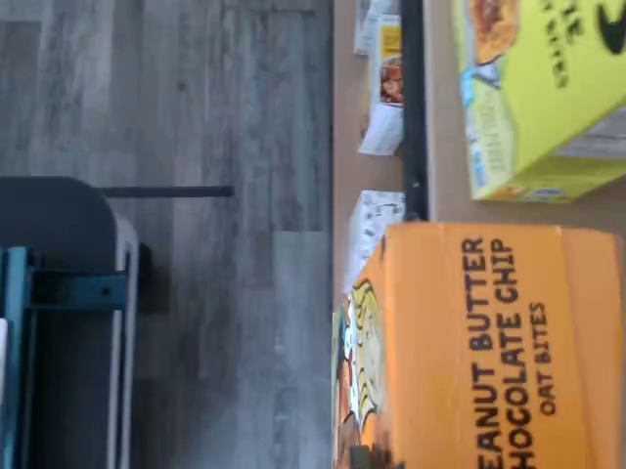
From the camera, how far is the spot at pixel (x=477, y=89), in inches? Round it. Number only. 11
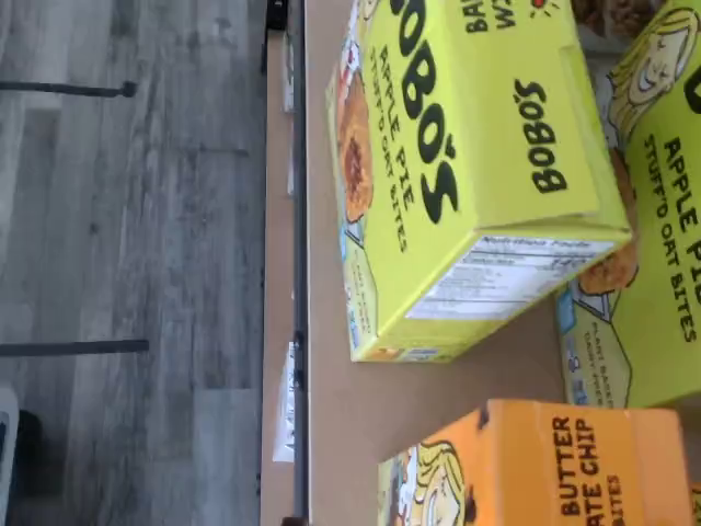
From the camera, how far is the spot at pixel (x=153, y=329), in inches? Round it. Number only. 40
